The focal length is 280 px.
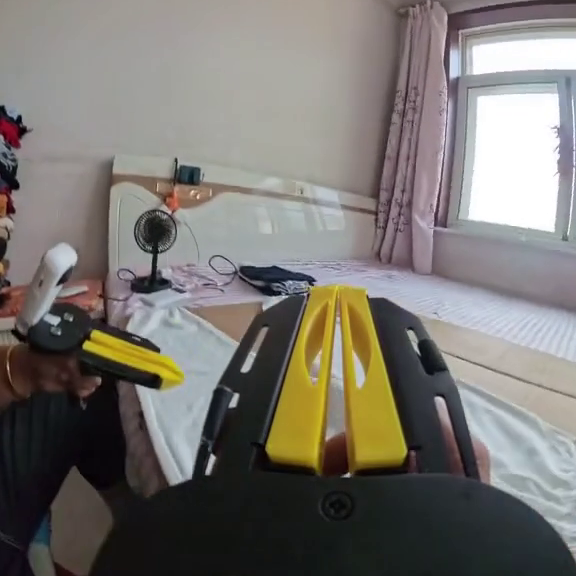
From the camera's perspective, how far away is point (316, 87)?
248.5 centimetres

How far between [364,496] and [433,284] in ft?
8.884

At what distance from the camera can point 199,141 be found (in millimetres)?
2051

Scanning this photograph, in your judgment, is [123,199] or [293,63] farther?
[293,63]

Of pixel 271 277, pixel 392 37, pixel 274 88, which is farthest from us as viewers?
pixel 392 37

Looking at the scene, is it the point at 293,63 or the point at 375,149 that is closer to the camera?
the point at 293,63

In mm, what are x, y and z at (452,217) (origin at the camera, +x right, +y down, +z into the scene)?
(1978, -878, 2982)

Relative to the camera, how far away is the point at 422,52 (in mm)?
2547

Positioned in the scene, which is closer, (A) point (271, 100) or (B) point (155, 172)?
(B) point (155, 172)

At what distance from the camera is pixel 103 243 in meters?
1.829

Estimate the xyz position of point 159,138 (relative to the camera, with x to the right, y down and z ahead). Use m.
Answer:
(-1.006, -1.108, 1.876)

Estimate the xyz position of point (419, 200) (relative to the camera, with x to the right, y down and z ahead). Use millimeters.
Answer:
(1421, -977, 2783)

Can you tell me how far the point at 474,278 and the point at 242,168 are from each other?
2510 mm

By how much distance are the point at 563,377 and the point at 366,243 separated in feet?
8.826

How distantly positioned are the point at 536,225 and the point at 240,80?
3302 mm

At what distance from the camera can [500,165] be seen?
99.51 inches

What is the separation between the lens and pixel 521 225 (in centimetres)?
236.4

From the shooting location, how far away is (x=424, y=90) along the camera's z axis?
102.98 inches

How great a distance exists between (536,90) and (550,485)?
13.019 feet

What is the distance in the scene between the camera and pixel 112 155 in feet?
5.649

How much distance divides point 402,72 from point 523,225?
8.099 feet

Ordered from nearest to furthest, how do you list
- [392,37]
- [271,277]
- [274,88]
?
1. [271,277]
2. [274,88]
3. [392,37]

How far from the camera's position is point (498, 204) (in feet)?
8.512
